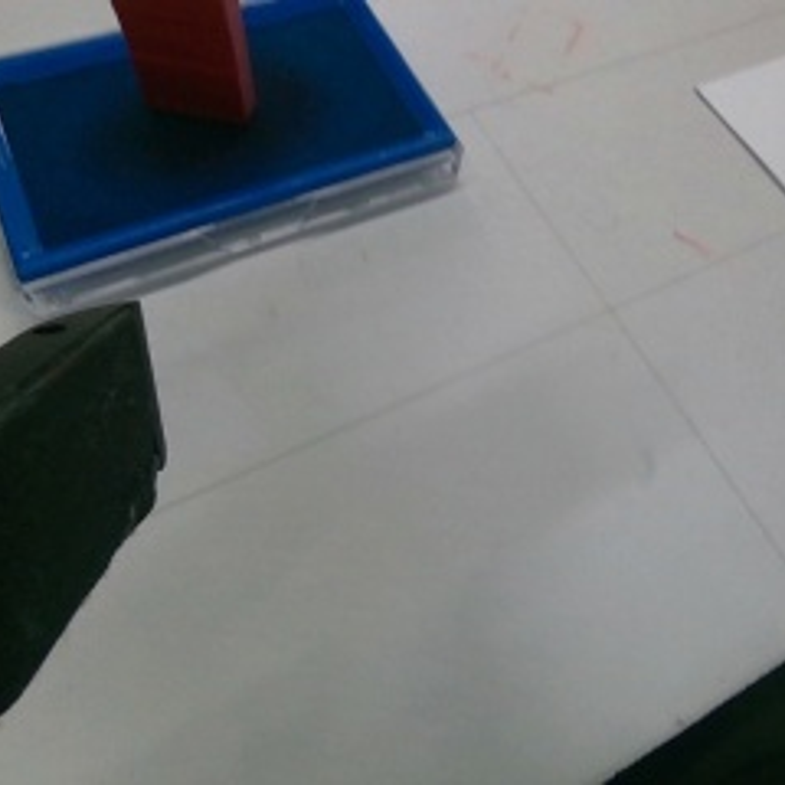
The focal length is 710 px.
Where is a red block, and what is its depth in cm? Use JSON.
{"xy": [184, 34], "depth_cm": 19.7}
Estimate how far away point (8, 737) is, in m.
0.156
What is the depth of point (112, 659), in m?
0.165
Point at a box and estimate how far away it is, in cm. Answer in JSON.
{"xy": [142, 194], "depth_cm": 20.5}
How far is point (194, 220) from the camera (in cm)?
20.2
